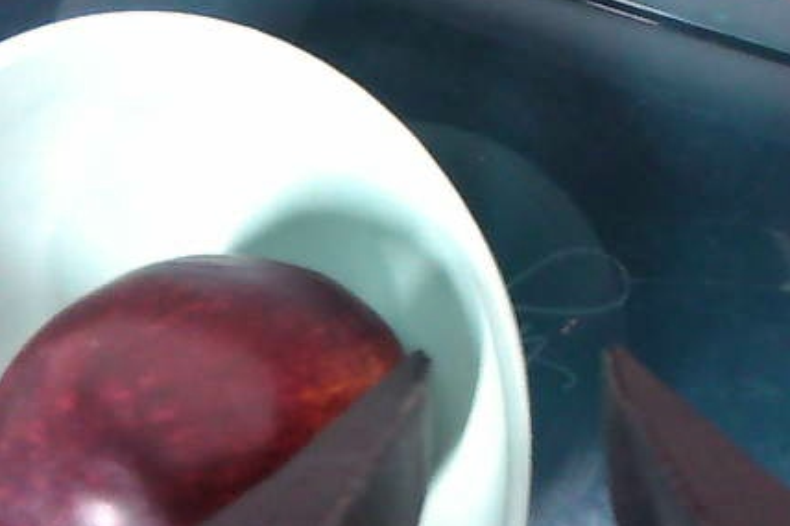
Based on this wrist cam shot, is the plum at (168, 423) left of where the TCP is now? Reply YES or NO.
YES

